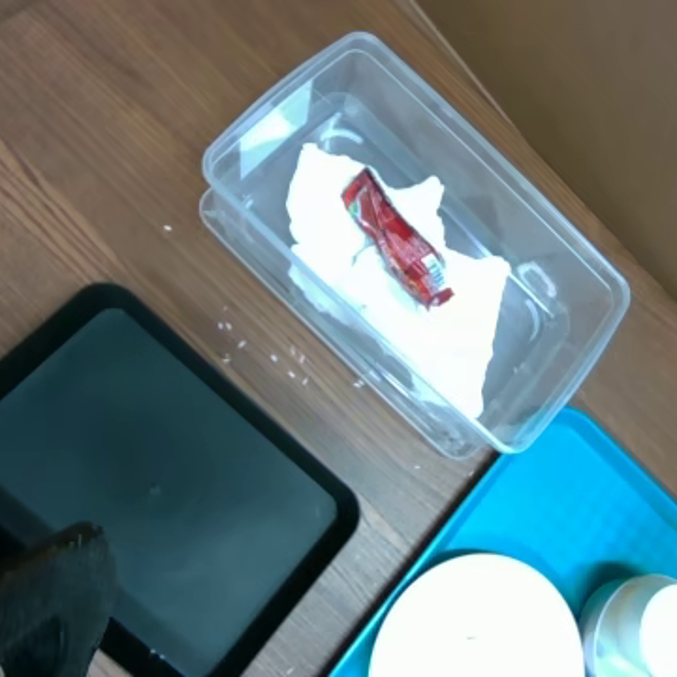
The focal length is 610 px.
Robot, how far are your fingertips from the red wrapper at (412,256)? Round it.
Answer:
Straight-line range from the fingertips to the red wrapper at (412,256): 45cm.
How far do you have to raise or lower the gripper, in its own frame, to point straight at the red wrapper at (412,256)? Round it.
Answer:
In the gripper's own frame, the vertical correction needed to align with the red wrapper at (412,256) is 10cm down.
